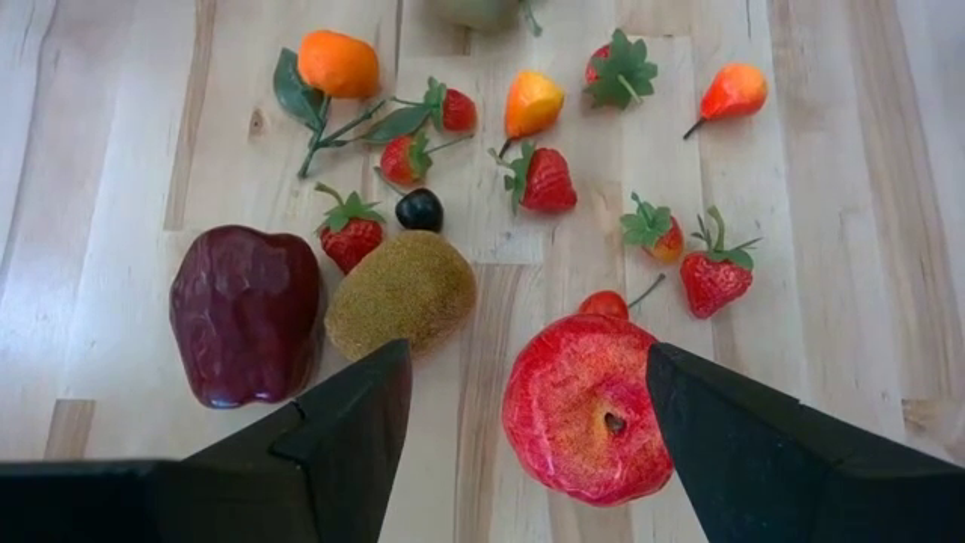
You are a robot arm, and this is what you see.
<question>Is the gap between the fingertips and the brown kiwi smaller than 20 cm? (yes/no)</question>
<answer>Yes</answer>
<question>Is the dark red apple on the left or right of the gripper as seen in the photo? Reply in plain English.</question>
<answer>left</answer>
<question>What's the remaining forward stroke to the dark red apple? Reply in plain English.</question>
<answer>The dark red apple is 9.3 cm ahead.</answer>
